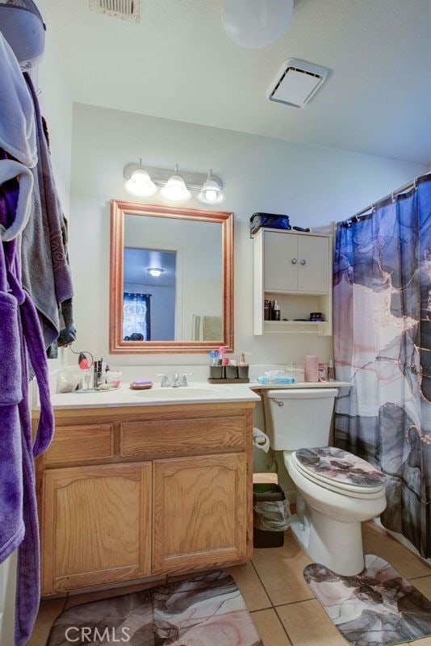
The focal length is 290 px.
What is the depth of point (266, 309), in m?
1.88
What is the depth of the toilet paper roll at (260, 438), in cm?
162.2
